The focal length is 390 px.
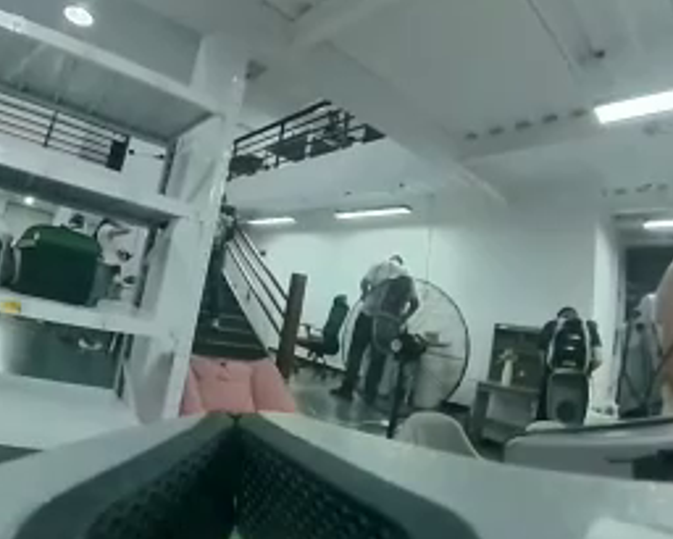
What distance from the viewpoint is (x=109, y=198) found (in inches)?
45.50

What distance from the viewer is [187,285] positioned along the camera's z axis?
1618mm

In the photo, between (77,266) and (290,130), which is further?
(290,130)

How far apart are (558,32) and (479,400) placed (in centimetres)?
349.1

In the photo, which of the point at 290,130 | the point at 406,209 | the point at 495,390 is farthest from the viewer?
the point at 290,130

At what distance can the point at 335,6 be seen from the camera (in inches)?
77.90

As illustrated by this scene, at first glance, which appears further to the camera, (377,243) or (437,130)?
(377,243)

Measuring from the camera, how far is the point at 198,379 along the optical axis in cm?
173.7

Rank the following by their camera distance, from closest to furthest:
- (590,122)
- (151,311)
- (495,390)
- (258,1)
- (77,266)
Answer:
(77,266)
(151,311)
(258,1)
(590,122)
(495,390)

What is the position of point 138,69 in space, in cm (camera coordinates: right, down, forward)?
(-66.5, -69.6, 114.4)

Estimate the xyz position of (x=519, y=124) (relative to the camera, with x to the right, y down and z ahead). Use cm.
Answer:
(164.3, -121.2, 334.6)

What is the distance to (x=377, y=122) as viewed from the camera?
2.964 metres

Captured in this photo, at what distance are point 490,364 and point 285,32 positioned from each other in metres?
3.832

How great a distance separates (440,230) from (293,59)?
131.21 inches

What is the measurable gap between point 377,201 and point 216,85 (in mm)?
3912

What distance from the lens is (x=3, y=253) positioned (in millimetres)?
977

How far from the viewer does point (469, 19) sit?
2.145 metres

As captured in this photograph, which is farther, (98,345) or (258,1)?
(98,345)

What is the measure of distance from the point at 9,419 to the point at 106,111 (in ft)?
4.339

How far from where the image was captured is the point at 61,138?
17.320 feet

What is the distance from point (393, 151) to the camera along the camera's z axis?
453.2 cm

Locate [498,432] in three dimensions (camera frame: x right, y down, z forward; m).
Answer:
(1.732, 1.706, 4.142)

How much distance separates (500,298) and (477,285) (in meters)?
0.320
